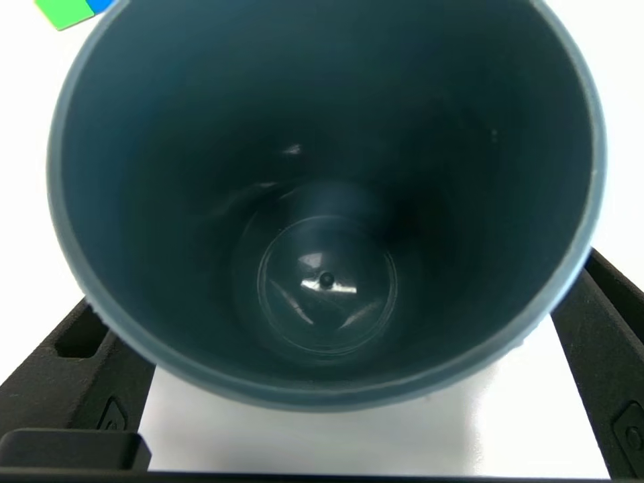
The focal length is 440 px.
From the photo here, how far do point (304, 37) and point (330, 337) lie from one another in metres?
0.085

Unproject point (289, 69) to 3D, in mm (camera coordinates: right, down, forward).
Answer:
(-7, -35, 88)

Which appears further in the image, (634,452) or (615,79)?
(615,79)

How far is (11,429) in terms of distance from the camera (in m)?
0.060

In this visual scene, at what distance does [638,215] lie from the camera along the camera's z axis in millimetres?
163

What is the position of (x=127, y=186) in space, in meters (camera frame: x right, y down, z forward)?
(-0.033, -0.009, 0.072)

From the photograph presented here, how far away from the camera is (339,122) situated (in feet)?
0.348

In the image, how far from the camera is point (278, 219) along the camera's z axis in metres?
0.136

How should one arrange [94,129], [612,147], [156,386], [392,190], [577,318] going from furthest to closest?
[612,147]
[156,386]
[392,190]
[577,318]
[94,129]

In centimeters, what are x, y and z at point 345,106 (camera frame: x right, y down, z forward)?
(0.5, -3.1, 10.1)

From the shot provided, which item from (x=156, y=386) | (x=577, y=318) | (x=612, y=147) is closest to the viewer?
(x=577, y=318)

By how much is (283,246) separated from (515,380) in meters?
0.089

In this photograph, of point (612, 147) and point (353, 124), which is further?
point (612, 147)

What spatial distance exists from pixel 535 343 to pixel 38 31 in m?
0.243

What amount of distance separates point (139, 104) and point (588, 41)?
197 mm

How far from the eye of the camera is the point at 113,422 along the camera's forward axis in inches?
2.92

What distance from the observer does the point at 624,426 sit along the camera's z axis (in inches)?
2.98

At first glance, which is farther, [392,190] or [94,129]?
[392,190]

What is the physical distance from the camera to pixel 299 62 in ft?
0.287

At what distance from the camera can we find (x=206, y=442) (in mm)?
140

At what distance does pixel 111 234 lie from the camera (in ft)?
0.209

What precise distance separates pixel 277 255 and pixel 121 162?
7.2cm

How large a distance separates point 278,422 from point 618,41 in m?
0.208
